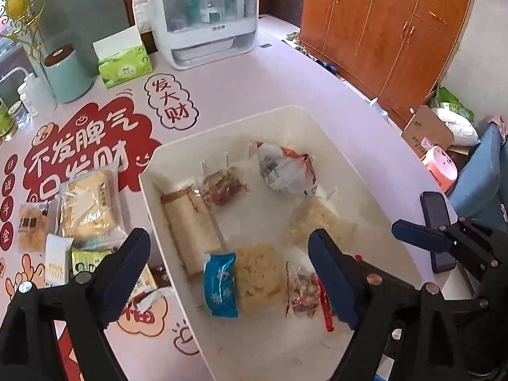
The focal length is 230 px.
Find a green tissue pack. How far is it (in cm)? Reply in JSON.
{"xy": [124, 63], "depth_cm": 46.7}
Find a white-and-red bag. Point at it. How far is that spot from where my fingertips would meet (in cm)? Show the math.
Where the fingertips would meet: pixel (226, 230), depth ≈ 13.1 cm
White-and-red bag: pixel (283, 170), depth ≈ 29.3 cm
Forward = object depth - fingertip depth = 29.3 - 13.1 = 16.2 cm
Right of the fingertips ≈ 7.5 cm
Down from the fingertips ≈ -3.6 cm
Distance = √(forward² + right² + down²) = √(16.2² + 7.5² + (-3.6)²) = 18.2 cm
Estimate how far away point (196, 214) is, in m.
0.296
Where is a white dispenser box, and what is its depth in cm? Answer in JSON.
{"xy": [198, 5], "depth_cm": 40.6}
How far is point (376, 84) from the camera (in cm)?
144.9
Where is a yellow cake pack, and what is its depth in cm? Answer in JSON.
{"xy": [89, 207], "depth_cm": 28.5}
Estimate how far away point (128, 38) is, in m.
0.469
